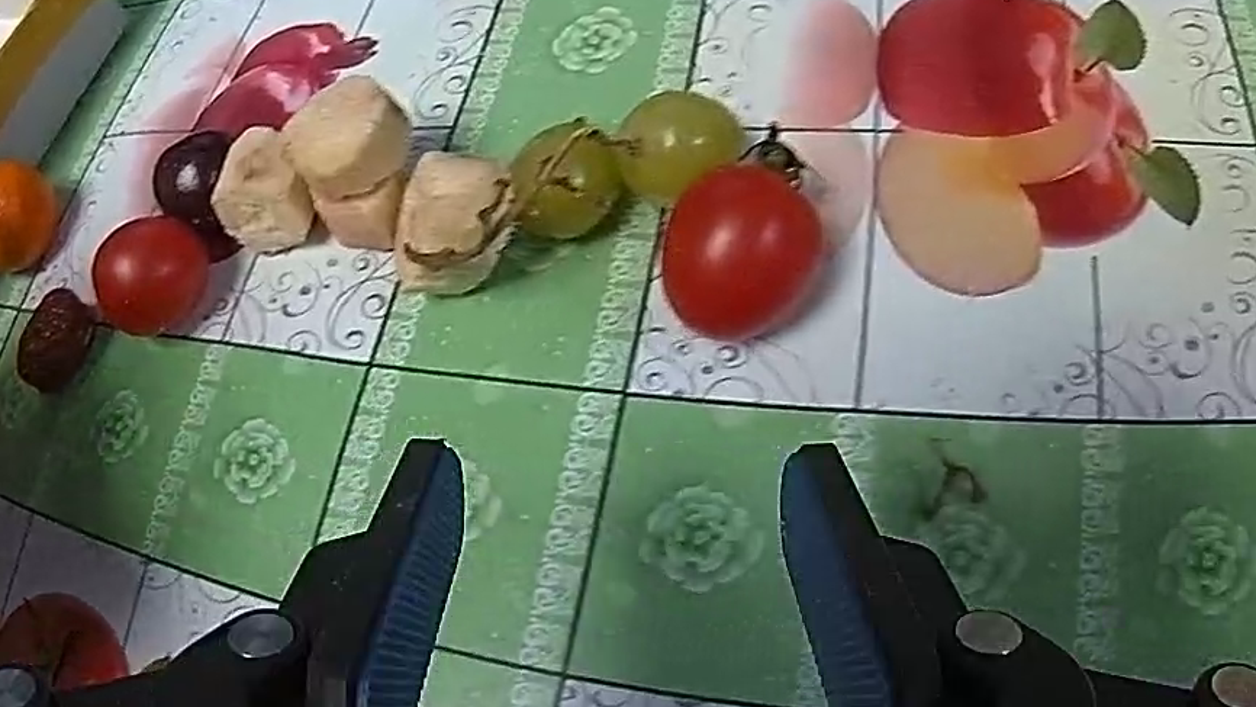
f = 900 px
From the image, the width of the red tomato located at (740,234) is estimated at 3.0cm.
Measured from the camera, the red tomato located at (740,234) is 16.4cm away.
